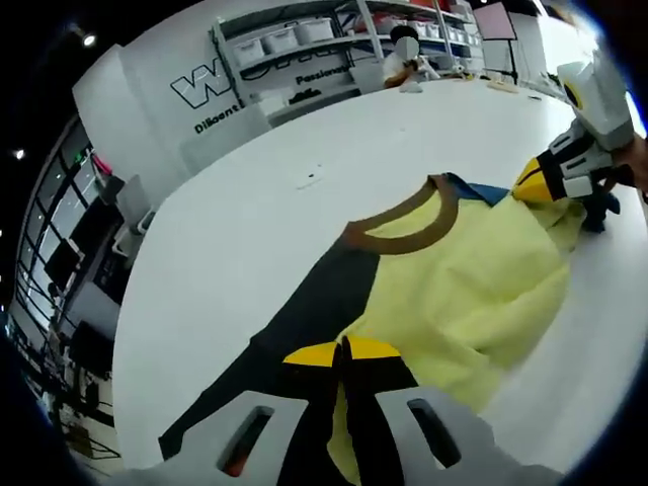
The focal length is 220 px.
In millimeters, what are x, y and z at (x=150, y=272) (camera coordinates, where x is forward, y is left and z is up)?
(317, 357, -61)

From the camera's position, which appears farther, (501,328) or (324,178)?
(324,178)

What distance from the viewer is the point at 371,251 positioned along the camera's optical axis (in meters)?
0.193

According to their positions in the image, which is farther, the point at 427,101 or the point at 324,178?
the point at 427,101

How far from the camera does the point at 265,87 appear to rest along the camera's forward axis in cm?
190.3

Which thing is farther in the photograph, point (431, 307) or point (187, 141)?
point (187, 141)

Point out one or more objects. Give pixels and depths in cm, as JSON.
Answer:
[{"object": "dark grey sleeve", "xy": [304, 315], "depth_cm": 16.9}, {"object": "big white table", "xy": [253, 223], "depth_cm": 29.8}, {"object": "yellow T-shirt", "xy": [466, 294], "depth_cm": 13.1}]

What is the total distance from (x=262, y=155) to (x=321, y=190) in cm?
33.1

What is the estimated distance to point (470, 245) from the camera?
159 mm

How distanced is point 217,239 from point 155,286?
154 mm

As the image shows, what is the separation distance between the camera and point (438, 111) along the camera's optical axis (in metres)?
0.442

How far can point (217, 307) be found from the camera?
206 mm

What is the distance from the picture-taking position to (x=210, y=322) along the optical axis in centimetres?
19.4

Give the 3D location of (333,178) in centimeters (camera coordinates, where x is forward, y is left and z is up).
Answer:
(31.4, -0.7, 9.6)

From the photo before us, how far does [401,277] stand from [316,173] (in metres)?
0.243

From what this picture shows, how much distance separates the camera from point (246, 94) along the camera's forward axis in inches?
56.14

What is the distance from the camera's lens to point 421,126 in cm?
38.6

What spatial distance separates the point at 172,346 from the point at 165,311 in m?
0.069
